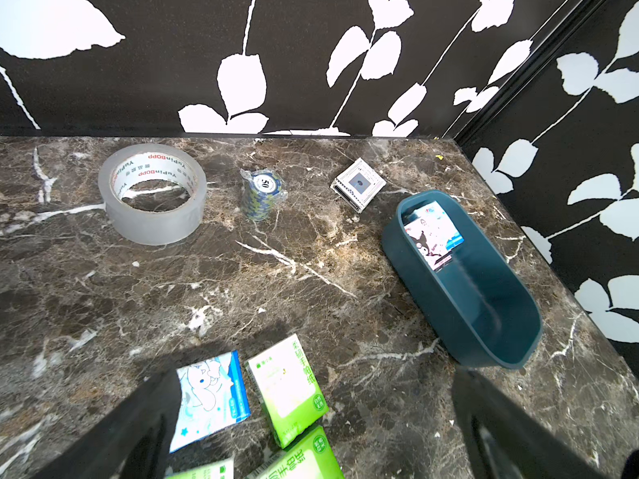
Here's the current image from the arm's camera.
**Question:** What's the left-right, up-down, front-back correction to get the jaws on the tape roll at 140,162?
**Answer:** Left: 0.203 metres; up: 0.012 metres; forward: 0.242 metres

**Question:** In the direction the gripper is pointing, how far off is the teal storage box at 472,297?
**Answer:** ~0.296 metres

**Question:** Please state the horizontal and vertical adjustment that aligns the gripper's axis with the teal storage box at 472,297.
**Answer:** Right: 0.253 metres; down: 0.215 metres

